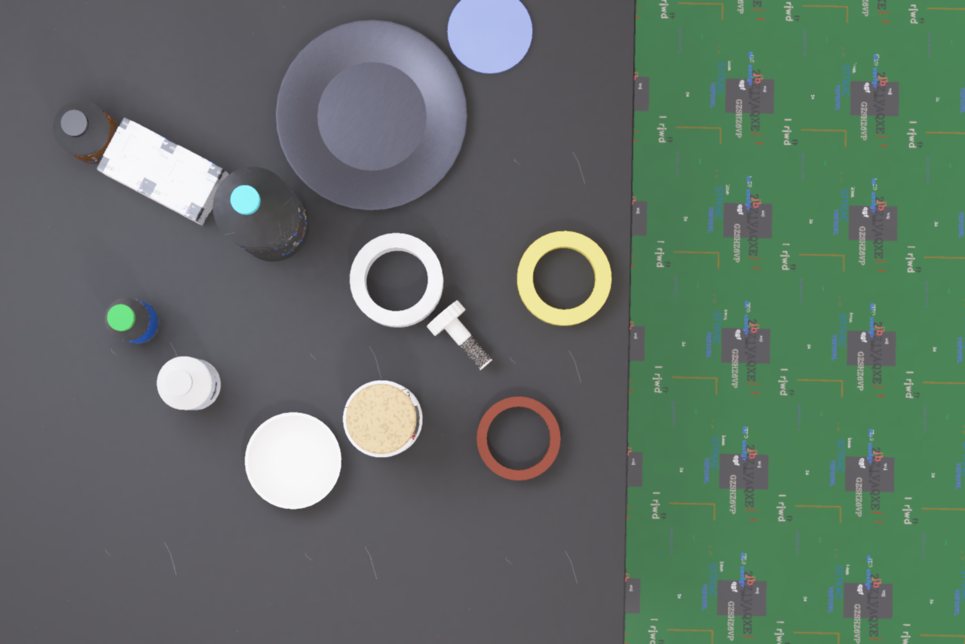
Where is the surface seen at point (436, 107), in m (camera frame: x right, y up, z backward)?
(-0.056, 0.258, -2.628)

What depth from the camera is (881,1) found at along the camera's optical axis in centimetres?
358.9

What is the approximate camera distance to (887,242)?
3.57 meters

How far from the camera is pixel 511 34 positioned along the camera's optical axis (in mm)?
2636

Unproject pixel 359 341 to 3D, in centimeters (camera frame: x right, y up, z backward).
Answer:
(-14.7, -2.4, -262.4)

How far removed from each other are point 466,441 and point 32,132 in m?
0.64

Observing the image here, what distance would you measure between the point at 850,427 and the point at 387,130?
123.8 cm

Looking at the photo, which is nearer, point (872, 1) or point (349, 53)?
point (349, 53)

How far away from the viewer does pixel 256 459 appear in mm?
2601

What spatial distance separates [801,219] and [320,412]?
4.014ft

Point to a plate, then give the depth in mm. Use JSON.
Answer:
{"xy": [371, 115], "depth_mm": 2632}

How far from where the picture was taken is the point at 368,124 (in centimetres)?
263.1

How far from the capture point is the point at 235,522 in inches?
102.92

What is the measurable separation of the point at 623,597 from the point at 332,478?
1.234 ft

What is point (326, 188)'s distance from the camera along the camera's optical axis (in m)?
2.62

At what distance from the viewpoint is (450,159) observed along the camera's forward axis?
8.586 feet

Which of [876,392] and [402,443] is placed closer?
[402,443]

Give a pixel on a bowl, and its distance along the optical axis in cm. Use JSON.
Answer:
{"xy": [292, 460], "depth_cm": 261.3}
